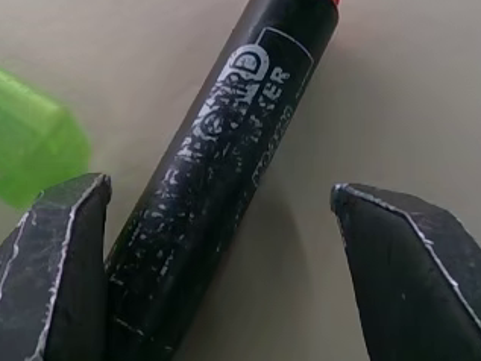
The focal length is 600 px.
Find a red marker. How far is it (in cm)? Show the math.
Pixel: (216, 178)
Endpoints: (154, 172), (243, 216)
Size in pixels = sqrt((243 - 154)^2 + (216 - 172)^2) = 99 px
True size ≈ 1.7 cm
Distance = focal length * true size / size in pixels = 600 * 1.7 / 99 = 10.3 cm
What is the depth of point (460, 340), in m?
0.064
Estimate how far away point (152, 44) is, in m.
0.128
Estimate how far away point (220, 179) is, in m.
0.101
